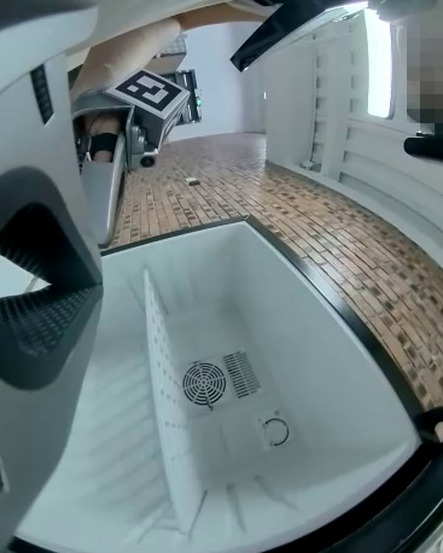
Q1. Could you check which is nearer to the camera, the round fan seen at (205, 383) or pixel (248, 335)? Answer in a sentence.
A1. The round fan seen at (205, 383) sits closer.

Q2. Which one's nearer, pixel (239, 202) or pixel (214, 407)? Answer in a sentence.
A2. Pixel (214, 407) is in front.

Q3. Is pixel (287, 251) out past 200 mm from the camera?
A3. yes

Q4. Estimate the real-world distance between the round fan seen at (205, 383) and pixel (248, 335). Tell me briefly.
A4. Somewhere around 135 mm.

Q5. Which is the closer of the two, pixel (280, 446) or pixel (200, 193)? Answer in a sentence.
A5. The nearer one is pixel (280, 446).

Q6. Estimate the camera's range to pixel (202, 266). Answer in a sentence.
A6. It's roughly 359 mm from the lens.

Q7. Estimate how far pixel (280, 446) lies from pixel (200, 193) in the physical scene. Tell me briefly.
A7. roughly 1488 mm

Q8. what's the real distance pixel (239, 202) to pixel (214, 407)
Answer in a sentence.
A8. The distance is about 1195 mm.

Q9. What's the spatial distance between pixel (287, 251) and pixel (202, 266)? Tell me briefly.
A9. Approximately 167 mm.

